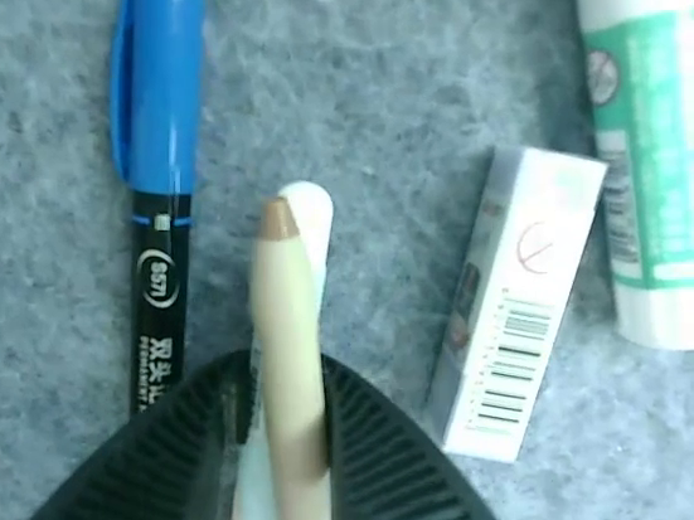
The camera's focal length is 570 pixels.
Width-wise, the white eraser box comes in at 2 centimetres.
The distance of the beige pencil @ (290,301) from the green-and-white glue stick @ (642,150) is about 7 centimetres.
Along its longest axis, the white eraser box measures 6 centimetres.
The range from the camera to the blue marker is 10 centimetres.
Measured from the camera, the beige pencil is 10 centimetres away.
